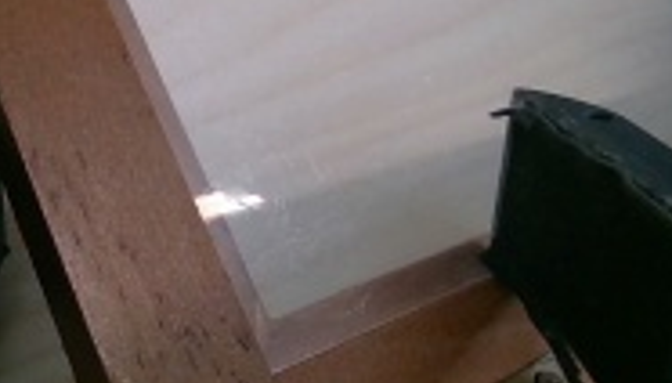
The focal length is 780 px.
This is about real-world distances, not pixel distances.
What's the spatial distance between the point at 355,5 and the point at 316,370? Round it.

About 4 inches apart.

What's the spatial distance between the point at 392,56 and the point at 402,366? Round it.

About 4 inches apart.

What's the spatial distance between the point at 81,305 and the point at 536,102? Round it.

About 2 inches apart.

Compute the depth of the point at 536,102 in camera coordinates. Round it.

4 inches from the camera.

